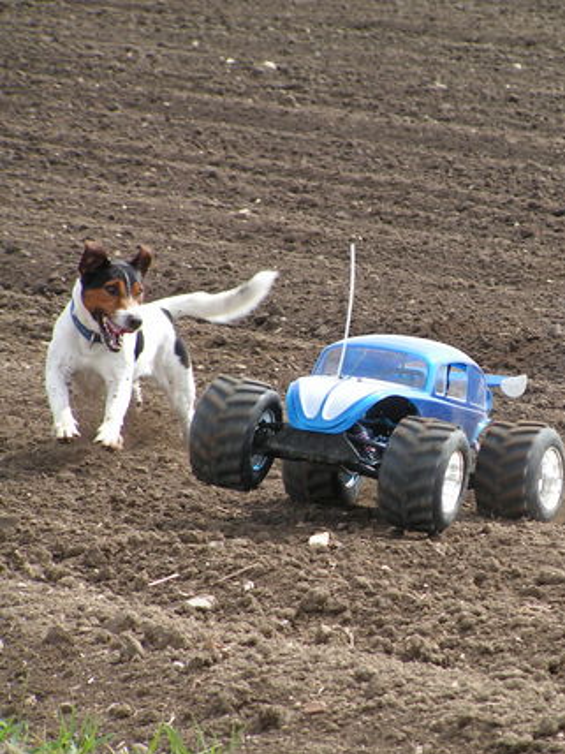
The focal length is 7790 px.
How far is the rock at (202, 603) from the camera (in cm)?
1070.0
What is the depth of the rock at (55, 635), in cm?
1190.3
